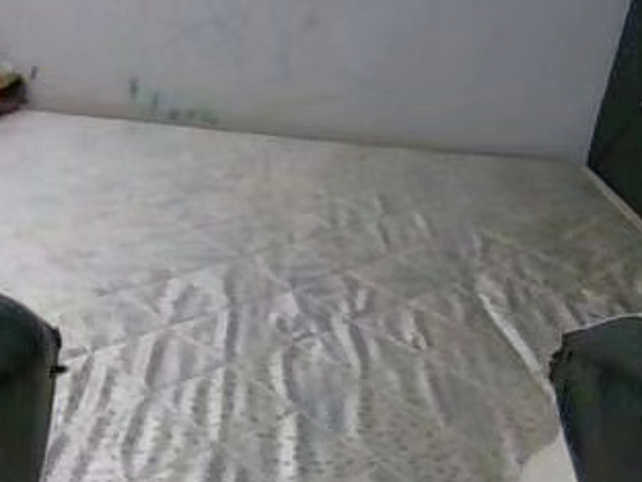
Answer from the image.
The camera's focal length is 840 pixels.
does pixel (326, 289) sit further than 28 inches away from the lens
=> Yes
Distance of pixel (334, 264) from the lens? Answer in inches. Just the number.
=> 41.0
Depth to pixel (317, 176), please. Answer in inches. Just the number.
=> 51.6
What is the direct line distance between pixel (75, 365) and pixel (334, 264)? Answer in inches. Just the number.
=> 14.9
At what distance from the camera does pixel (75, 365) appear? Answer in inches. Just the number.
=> 30.2
